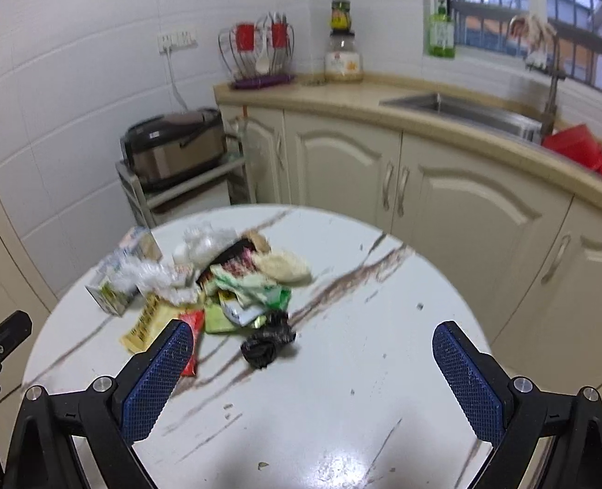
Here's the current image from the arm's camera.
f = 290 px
Checking: how far is the spot at <340, 450> from my camera right now?
A: 27.5 cm
B: 17.8 cm
B: 17.8 cm
Report the depth value at the spot at <336, 479>.
A: 15.9 cm
B: 9.6 cm
A: 15.9 cm
What's the depth to the spot at <129, 375>?
A: 6.9 cm
B: 4.2 cm
C: 11.3 cm
D: 2.6 cm
A: 6.9 cm
Estimate the distance between the camera and the spot at <469, 298>.
A: 138.6 cm
B: 69.3 cm
B: 69.3 cm
How far is the spot at <469, 298> located from the spot at <340, 450>?
A: 159.0 cm
B: 67.7 cm
C: 103.7 cm
D: 44.2 cm
B: 67.7 cm
Out of the spot at <432, 80> and the spot at <255, 286>, which is closer in?
A: the spot at <255, 286>
B: the spot at <432, 80>
A: the spot at <255, 286>
What distance is the spot at <336, 344> from the camera at?
A: 25.9 cm
B: 12.9 cm
C: 6.4 cm
D: 3.2 cm
A: 25.9 cm
How far are the spot at <255, 286> and the spot at <432, 80> from each other?
A: 112.0 cm
B: 188.2 cm
A: 112.0 cm
